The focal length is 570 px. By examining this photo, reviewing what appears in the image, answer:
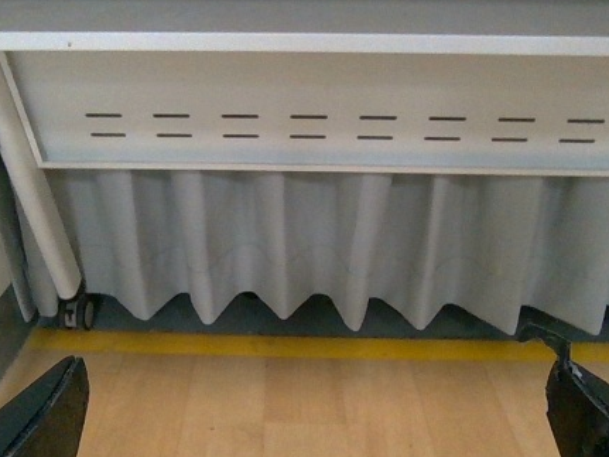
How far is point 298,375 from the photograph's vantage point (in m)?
0.872

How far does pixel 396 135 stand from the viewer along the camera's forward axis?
29.53 inches

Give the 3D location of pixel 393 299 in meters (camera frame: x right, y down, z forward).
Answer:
(0.147, 0.118, 0.956)

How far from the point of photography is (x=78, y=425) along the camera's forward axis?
0.093 m

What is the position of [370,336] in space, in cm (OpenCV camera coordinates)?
(11.1, 18.1, 96.1)

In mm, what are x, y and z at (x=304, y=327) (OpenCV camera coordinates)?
(-1, 170, 968)

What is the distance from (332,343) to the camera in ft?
3.080

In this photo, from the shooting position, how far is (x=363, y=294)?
888mm

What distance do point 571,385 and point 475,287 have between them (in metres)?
0.868

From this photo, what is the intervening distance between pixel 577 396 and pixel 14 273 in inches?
36.60

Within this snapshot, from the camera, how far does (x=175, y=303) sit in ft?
3.280

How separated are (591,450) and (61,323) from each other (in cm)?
95.6

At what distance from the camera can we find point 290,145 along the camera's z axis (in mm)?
756

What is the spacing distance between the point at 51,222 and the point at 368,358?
0.530 metres

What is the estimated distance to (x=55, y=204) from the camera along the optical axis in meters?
0.788

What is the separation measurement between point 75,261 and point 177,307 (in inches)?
8.18

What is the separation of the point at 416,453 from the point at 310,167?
0.408 m

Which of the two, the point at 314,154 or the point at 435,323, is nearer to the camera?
the point at 314,154

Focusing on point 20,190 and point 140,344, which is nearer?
point 20,190

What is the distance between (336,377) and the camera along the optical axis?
0.874 m

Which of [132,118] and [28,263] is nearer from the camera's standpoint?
[132,118]
